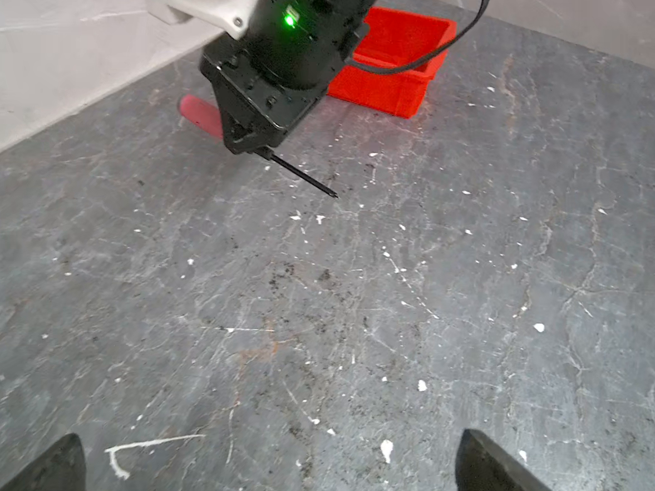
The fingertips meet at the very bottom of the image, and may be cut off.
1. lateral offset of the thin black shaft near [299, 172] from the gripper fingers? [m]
From here, 0.036 meters right.
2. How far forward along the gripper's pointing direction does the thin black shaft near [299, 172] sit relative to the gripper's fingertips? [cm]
It's 34.1 centimeters.
